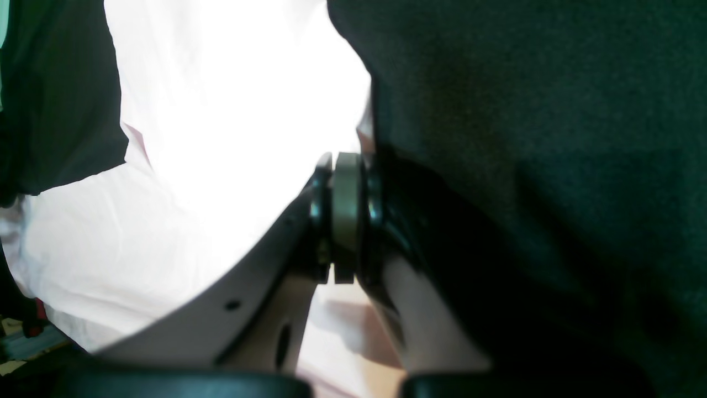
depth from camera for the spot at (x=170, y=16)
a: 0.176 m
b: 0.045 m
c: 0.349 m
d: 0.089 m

a

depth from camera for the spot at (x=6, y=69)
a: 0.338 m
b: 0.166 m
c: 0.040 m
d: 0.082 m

a

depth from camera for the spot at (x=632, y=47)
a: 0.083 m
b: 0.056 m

a

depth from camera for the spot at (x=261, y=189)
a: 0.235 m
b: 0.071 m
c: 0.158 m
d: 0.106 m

c

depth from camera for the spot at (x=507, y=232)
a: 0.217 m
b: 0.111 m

b

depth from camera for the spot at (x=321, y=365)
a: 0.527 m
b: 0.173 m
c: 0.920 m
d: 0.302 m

b

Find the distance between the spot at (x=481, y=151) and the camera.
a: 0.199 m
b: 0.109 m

b

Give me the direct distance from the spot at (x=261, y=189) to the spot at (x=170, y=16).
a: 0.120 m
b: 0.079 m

a

